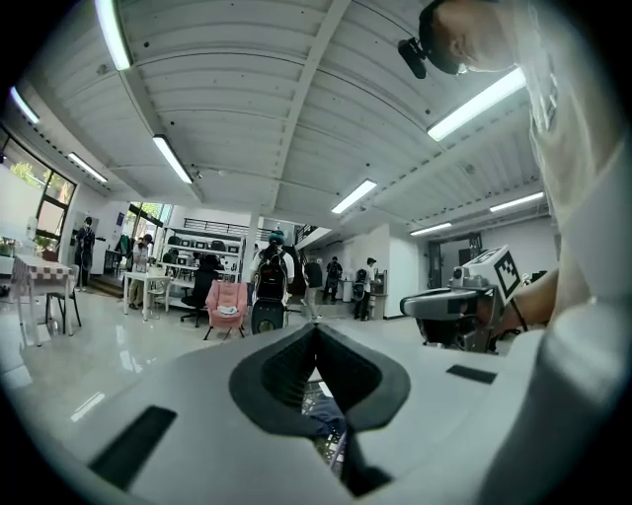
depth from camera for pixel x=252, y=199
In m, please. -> 3.408 metres
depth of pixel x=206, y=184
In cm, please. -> 269.8 centimetres
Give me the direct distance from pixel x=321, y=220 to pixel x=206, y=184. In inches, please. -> 119.5 inches
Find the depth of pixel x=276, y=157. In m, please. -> 2.047 metres
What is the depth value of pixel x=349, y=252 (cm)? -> 497.2 centimetres
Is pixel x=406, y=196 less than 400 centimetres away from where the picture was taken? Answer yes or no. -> Yes
